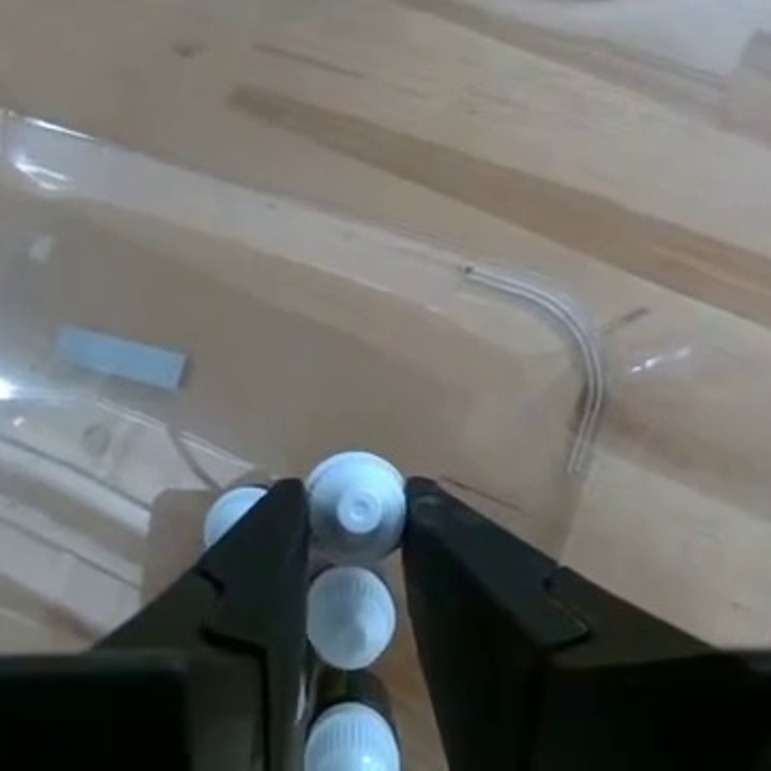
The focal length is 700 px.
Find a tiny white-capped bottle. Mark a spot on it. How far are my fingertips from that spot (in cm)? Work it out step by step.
Where the fingertips would meet: pixel (361, 506), depth ≈ 10.9 cm
Tiny white-capped bottle: pixel (356, 485), depth ≈ 10.1 cm
Ahead = object depth - fingertip depth = 10.1 - 10.9 = -0.8 cm
Right of the fingertips ≈ -0.1 cm
Down from the fingertips ≈ -0.4 cm
Distance = √(ahead² + right² + down²) = √((-0.8)² + (-0.1)² + (-0.4)²) = 0.9 cm
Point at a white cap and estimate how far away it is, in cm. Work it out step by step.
Pixel: (352, 739)
Opposite edges: (309, 736), (395, 736)
Span in pixels = 395 - 309 = 86 px
Physical span ≈ 1.7 cm
Depth = focal length · physical span / span in pixels = 700 · 1.7 / 86 = 13.8 cm
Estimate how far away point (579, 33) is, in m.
0.178
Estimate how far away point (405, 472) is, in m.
0.171
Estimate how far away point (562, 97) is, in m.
0.177
